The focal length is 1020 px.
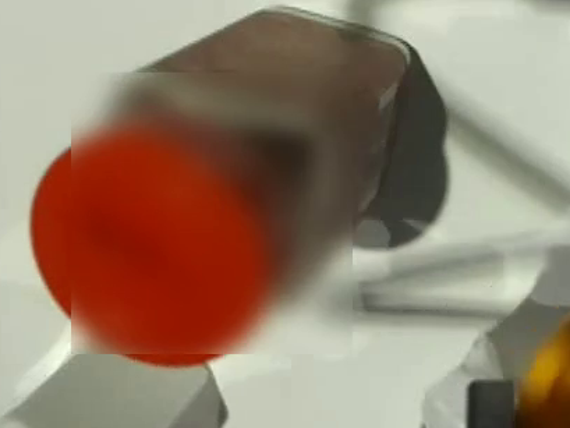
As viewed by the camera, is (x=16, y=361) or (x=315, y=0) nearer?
(x=315, y=0)

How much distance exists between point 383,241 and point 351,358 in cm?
4.1

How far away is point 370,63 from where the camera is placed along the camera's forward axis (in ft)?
0.83

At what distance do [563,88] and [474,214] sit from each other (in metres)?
0.04

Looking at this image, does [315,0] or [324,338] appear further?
[324,338]

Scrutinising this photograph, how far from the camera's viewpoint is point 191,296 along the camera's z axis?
0.18 meters

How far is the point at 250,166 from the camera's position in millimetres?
175

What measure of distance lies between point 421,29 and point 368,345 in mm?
94

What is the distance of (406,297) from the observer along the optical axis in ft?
0.95

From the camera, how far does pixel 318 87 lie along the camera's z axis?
0.23 m

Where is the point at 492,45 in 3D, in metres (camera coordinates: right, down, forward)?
(0.052, -0.042, 0.255)

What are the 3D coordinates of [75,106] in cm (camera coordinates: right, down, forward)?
(-5.6, -2.9, 30.4)

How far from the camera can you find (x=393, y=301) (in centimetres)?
29.2

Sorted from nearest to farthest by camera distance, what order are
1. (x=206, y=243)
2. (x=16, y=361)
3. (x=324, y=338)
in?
(x=206, y=243), (x=324, y=338), (x=16, y=361)

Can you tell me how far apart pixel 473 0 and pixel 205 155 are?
110 mm

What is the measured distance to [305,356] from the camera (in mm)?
309

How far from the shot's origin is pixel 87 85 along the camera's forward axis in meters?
0.30

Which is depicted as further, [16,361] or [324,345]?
[16,361]

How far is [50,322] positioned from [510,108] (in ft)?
0.54

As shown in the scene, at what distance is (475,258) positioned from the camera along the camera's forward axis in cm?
27.8

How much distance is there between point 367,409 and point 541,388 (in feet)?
0.53

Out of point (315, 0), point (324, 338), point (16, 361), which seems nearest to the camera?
point (315, 0)

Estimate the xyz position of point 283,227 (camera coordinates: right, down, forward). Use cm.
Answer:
(0.0, 0.2, 17.7)
